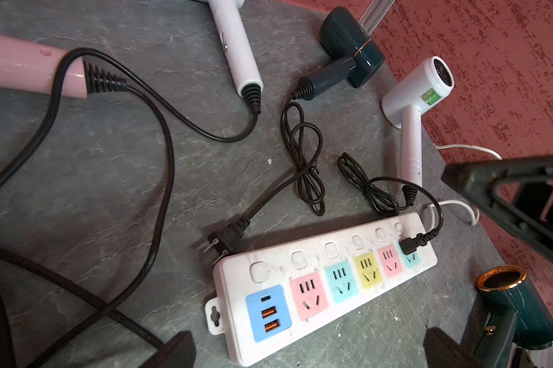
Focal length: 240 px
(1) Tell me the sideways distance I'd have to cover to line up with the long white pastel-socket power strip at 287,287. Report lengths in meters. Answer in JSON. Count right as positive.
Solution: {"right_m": -0.019}
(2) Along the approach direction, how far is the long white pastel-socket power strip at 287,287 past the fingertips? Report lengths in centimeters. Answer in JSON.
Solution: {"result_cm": 9.5}
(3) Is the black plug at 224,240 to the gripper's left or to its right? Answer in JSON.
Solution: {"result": "left"}
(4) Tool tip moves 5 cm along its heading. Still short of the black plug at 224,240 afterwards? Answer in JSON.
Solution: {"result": true}
